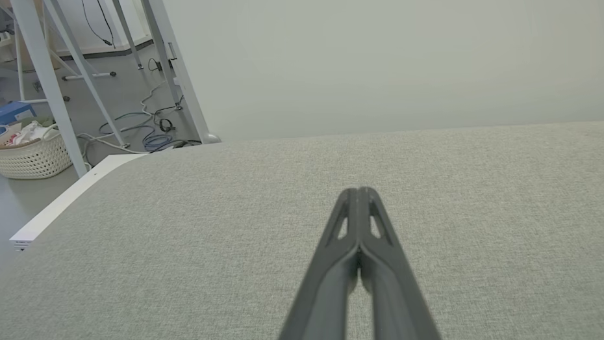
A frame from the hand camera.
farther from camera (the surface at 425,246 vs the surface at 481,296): surface at 425,246
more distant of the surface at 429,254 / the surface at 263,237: surface at 263,237
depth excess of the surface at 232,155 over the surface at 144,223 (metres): 0.106
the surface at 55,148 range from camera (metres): 1.282
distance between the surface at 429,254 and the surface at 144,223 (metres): 0.297
